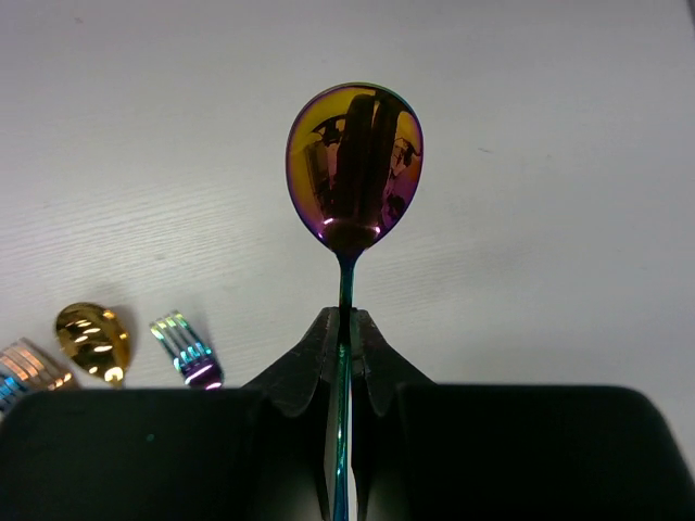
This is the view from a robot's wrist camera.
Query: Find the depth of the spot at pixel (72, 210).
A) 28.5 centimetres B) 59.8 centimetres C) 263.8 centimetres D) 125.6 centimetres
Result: A)
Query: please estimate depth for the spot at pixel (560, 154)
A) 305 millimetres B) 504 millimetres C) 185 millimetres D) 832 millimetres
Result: A)
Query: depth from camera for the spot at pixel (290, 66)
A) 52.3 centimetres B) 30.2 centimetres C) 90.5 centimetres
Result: B)
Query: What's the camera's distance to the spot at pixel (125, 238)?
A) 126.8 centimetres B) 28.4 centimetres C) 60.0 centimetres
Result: B)
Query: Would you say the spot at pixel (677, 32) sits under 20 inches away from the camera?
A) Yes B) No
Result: A)
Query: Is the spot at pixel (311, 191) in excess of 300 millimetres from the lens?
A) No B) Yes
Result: A)
